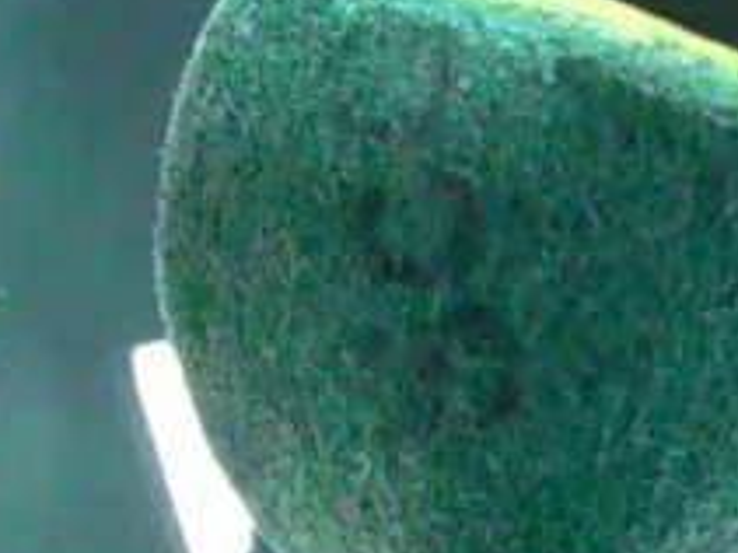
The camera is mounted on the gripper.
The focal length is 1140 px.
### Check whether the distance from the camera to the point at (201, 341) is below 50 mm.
Nope.

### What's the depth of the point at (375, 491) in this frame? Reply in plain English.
The distance between the lens and the point at (375, 491) is 78 mm.

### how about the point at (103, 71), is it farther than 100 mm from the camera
Yep.

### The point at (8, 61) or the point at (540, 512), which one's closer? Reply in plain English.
Comparing the point at (540, 512) with the point at (8, 61), the nearer to the camera is the point at (540, 512).

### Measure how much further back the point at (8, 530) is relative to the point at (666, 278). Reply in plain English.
Subtracting the depth of the point at (666, 278) from that of the point at (8, 530) gives 171 mm.

